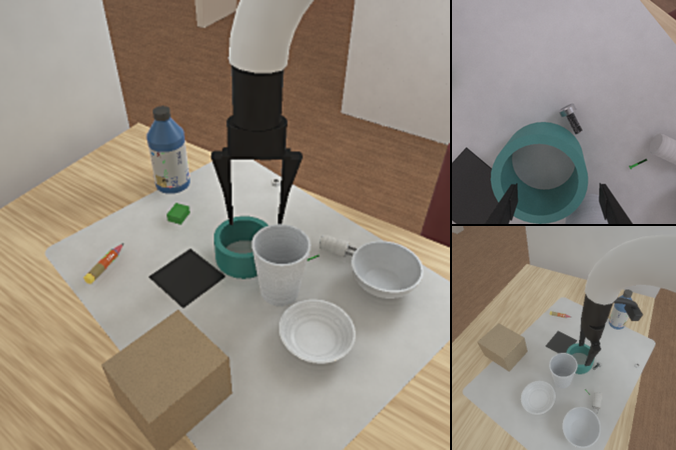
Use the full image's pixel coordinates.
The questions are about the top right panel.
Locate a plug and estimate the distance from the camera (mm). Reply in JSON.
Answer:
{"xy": [674, 152], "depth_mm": 229}

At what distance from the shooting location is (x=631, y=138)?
24.9 centimetres

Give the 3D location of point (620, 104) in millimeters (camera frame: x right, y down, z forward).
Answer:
(64, -8, 242)

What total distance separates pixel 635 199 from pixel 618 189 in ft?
0.084

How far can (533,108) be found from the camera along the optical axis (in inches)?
9.53

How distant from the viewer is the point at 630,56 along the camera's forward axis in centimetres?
23.2

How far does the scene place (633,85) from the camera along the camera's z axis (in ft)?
0.780

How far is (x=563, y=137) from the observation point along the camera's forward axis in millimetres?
208

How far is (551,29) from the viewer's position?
22.6 centimetres

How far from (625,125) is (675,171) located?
85 mm

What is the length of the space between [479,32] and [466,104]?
0.080 m

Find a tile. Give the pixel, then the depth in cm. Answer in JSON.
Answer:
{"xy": [464, 190], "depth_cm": 25.9}

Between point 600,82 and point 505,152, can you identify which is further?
point 600,82

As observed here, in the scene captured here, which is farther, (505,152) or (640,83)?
(640,83)

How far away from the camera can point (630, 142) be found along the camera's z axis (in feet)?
0.822

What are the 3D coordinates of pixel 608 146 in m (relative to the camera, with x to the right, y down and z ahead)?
(0.052, 0.041, 0.251)

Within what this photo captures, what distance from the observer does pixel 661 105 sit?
0.242 m

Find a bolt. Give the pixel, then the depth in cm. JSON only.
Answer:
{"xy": [571, 117], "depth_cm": 23.1}

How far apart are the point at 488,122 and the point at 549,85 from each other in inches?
3.25
